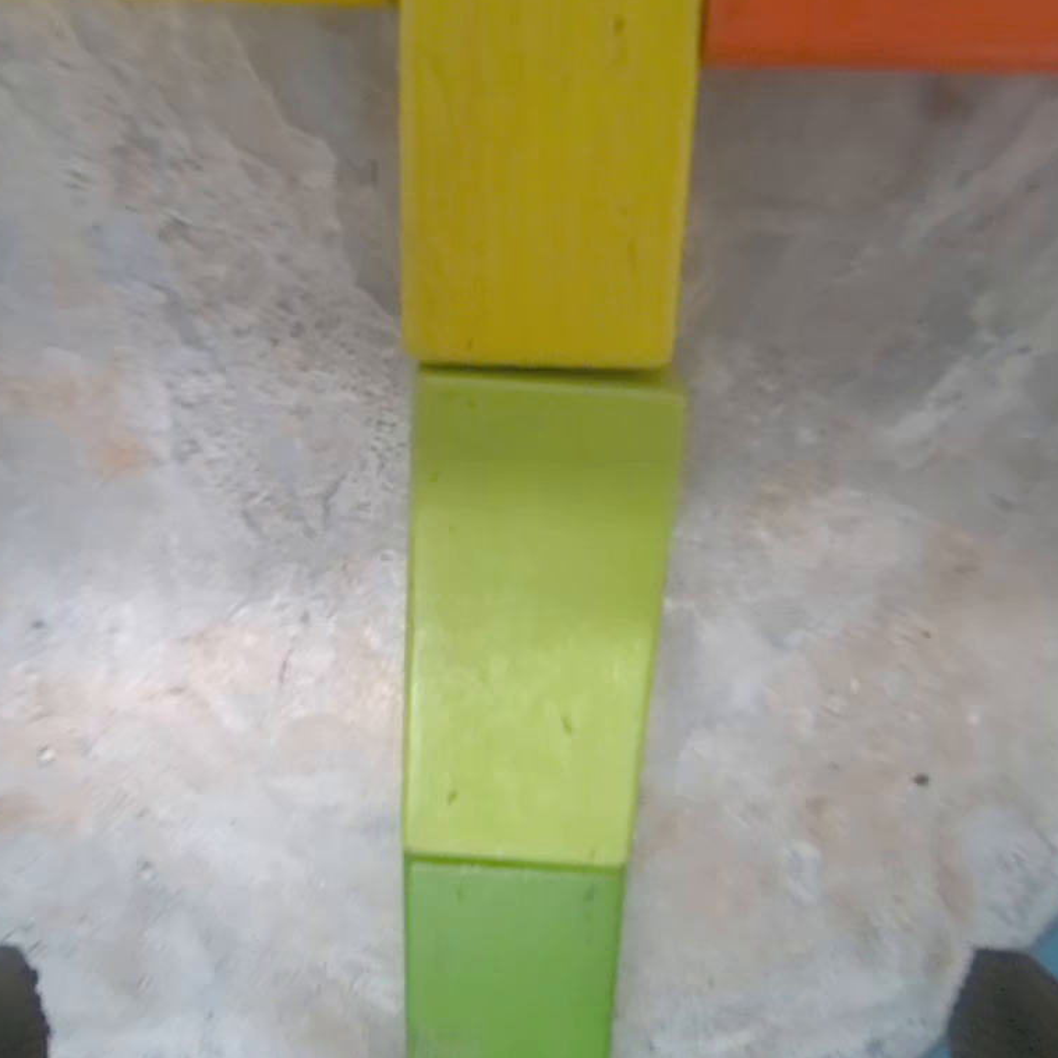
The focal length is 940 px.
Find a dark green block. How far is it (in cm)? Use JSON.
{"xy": [515, 936], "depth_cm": 12.8}
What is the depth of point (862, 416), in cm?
11.7
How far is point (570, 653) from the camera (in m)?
0.112
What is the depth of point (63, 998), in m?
0.155
